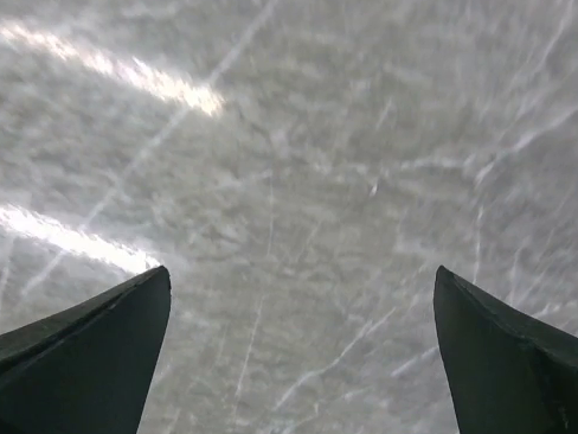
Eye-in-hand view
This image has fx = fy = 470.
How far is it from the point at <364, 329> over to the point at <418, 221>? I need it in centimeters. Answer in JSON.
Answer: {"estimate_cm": 10.0}
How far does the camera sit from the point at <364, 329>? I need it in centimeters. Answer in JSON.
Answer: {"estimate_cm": 38.5}
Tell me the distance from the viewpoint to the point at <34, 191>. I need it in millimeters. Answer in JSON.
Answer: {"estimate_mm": 382}
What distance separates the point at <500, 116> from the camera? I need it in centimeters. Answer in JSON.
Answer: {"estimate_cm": 37.0}
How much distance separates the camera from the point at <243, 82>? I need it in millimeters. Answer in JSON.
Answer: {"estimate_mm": 372}
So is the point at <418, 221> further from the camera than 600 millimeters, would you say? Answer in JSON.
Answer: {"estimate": false}
